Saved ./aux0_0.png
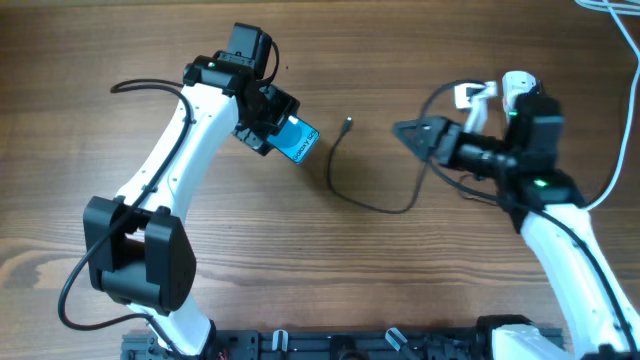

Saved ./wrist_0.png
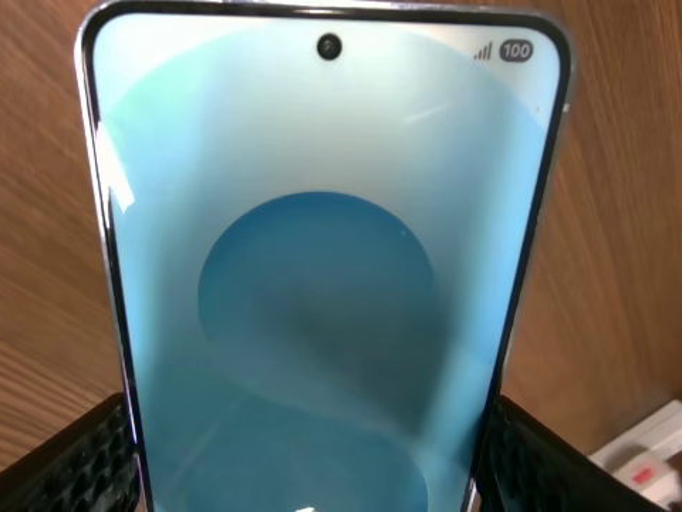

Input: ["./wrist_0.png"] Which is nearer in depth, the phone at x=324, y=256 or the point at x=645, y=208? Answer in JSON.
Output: {"estimate": "phone at x=324, y=256"}
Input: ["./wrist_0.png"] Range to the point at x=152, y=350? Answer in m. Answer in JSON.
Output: {"estimate_m": 0.080}
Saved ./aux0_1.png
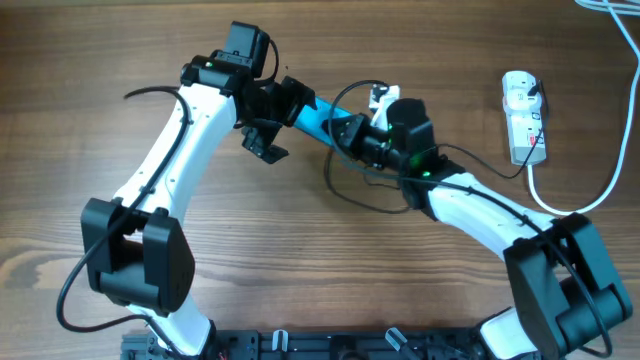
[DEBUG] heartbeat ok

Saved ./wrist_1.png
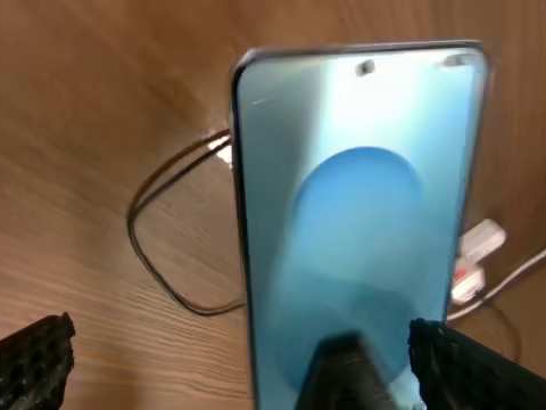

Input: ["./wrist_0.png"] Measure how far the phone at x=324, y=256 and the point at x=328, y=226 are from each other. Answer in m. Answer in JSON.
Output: {"estimate_m": 0.005}
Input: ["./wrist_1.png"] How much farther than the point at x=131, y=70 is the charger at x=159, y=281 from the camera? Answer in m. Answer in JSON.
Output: {"estimate_m": 0.113}
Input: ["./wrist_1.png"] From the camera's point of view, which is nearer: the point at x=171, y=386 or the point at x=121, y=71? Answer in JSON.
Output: {"estimate": "point at x=121, y=71"}
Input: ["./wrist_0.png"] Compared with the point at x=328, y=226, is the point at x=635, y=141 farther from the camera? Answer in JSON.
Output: {"estimate": true}
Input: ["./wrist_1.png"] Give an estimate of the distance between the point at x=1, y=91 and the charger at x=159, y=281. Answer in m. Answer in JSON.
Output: {"estimate_m": 0.177}
